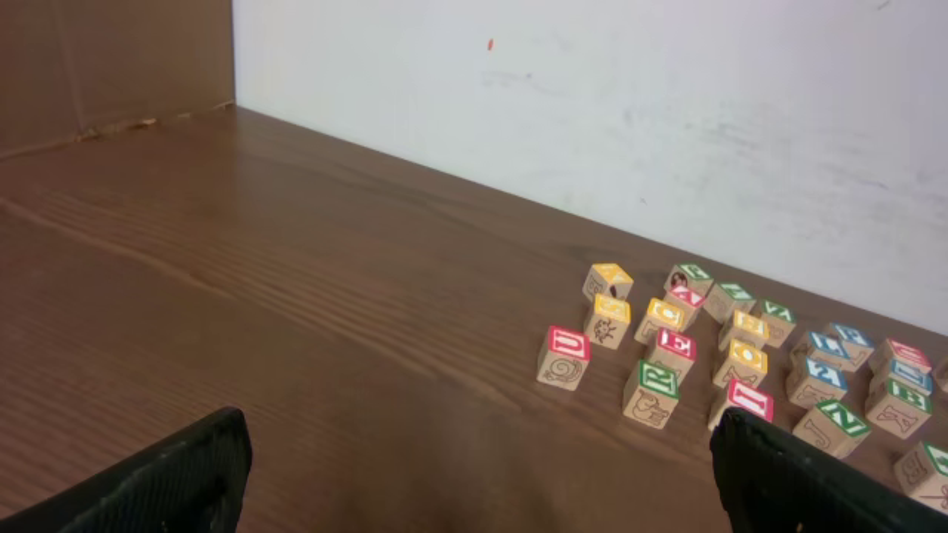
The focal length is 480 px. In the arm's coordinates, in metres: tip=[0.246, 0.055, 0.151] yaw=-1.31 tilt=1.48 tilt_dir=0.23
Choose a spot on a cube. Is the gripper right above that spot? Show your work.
Cube: pixel (649, 393)
Spot straight below the gripper: below the picture
Offset right in the picture ≈ 0.151 m
Offset up in the picture ≈ 0.166 m
Picture right, in the arm's axes = (cos(yaw), sin(yaw)) = (cos(-1.31), sin(-1.31)) = (0.258, -0.966)
Picture up, in the arm's axes = (-sin(yaw), cos(yaw)) = (0.966, 0.258)
Move = offset right × picture right + offset up × picture up = 0.151 × (0.258, -0.966) + 0.166 × (0.966, 0.258) = (0.199, -0.103) m
New position = tip + move = (0.246, 0.055) + (0.199, -0.103) = (0.445, -0.048) m
Length of the move = √(0.199² + (-0.103)²) = 0.224 m
Lined up (within 0.02 m)? 0.224 ≥ 0.02, so no
